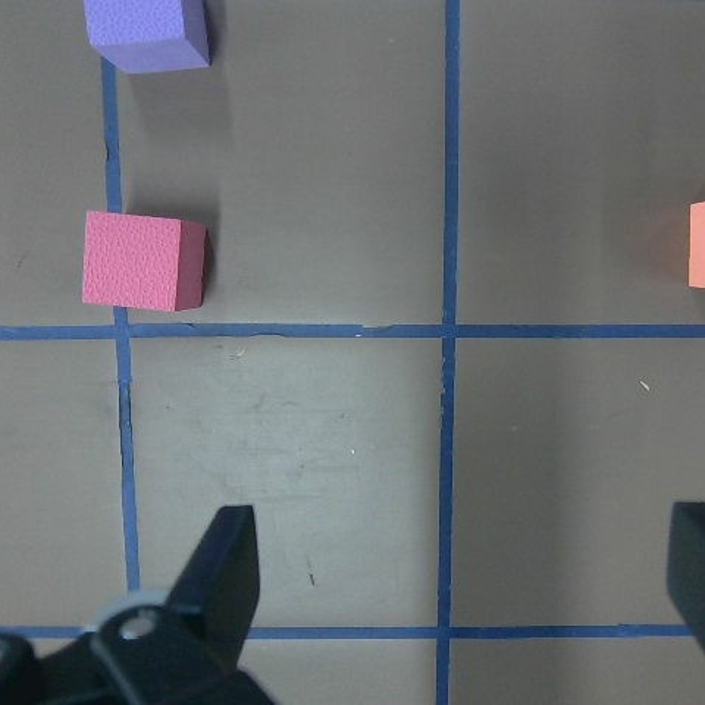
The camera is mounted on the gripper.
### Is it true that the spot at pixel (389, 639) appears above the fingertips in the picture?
No

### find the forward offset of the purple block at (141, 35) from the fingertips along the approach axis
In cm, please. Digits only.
29.5

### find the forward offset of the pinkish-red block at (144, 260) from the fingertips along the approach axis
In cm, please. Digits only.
28.9

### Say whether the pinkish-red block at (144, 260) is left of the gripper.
Yes

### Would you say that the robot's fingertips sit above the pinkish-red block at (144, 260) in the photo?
No

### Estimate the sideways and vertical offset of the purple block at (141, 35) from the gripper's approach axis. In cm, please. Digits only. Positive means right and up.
(-18.3, 17.3)

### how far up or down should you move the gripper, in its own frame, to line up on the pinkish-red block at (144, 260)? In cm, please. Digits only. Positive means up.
3.7

